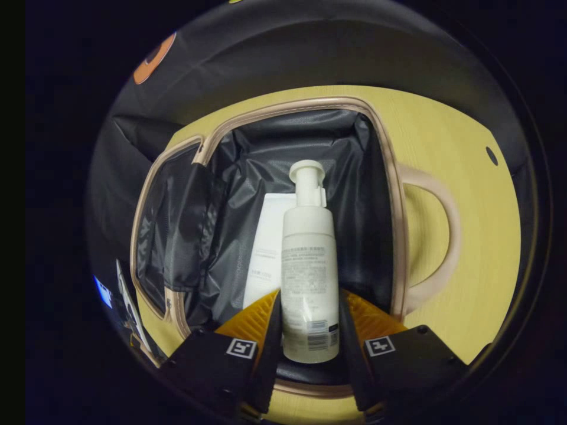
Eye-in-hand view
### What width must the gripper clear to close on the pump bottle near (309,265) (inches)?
1.6 in.

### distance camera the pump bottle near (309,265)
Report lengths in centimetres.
12.7 cm.

